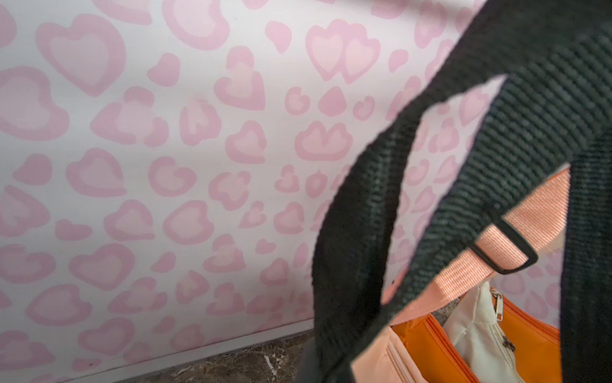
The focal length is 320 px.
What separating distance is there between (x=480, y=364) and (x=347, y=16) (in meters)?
0.43

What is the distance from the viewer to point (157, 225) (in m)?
0.46

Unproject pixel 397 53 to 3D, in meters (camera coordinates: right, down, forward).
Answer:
(0.142, -0.201, 0.472)

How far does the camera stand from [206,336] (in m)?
0.60

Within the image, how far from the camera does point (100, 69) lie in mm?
345

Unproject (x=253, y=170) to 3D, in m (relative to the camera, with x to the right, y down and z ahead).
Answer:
(-0.077, -0.030, 0.476)

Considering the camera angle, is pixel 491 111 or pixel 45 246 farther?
pixel 45 246

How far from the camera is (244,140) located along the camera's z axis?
447mm

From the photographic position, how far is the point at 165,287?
514mm

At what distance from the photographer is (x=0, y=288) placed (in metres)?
0.42

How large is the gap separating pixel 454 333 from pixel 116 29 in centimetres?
47.3

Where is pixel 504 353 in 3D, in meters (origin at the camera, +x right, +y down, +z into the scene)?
(0.216, 0.163, 0.339)

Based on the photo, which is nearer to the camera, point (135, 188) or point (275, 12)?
point (275, 12)

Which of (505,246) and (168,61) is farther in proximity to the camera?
(168,61)

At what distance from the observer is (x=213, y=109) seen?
410 mm

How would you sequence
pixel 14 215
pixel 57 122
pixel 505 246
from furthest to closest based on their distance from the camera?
pixel 14 215 → pixel 57 122 → pixel 505 246

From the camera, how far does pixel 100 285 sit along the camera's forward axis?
0.47 meters

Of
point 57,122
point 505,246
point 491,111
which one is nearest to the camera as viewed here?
point 491,111

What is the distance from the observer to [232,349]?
60.7 centimetres

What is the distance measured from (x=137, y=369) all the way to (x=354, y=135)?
0.50m

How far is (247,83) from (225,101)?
0.119 feet

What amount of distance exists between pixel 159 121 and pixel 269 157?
151 millimetres

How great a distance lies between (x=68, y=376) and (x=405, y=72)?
2.253 ft
